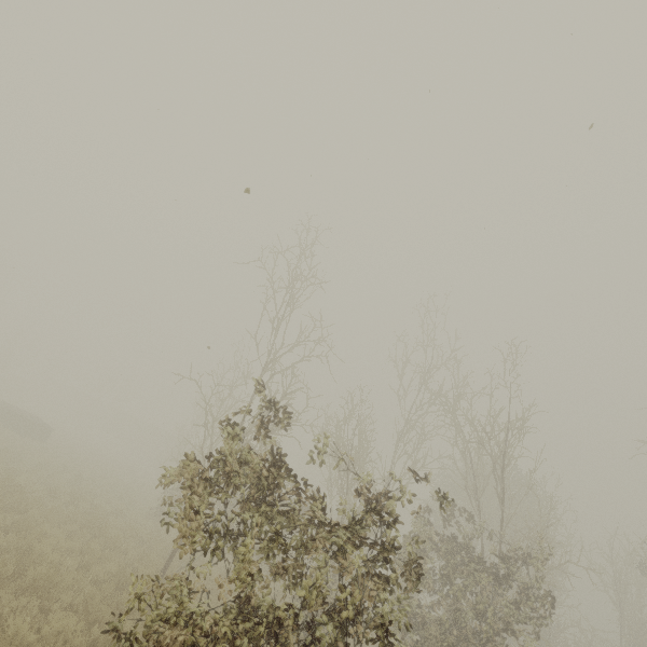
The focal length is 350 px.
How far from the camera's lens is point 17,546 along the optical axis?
8.01m

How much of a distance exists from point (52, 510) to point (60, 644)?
27.2 feet

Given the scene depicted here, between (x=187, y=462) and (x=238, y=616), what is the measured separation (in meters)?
2.05

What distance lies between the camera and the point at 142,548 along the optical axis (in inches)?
501

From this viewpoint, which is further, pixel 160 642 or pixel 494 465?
pixel 494 465

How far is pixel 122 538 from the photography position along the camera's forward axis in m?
12.4

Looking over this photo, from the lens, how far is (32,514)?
1021 centimetres

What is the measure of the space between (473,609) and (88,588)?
1055 centimetres

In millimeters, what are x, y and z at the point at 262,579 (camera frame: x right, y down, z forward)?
(-738, 3112, 4199)

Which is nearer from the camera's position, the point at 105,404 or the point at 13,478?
the point at 13,478

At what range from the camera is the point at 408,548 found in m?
5.03

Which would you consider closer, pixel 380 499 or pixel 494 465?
pixel 380 499

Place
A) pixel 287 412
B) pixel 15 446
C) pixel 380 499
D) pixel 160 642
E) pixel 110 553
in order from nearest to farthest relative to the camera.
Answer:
pixel 160 642 → pixel 380 499 → pixel 287 412 → pixel 110 553 → pixel 15 446

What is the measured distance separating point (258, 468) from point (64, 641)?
4938 mm

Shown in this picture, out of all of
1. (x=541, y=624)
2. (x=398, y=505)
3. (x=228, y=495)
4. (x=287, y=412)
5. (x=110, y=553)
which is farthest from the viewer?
(x=398, y=505)

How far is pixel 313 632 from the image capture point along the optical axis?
4.49 m

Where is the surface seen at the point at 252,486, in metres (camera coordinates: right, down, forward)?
(-1.02, 2.38, 5.02)

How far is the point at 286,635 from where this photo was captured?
14.2 feet

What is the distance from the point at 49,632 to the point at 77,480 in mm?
15184
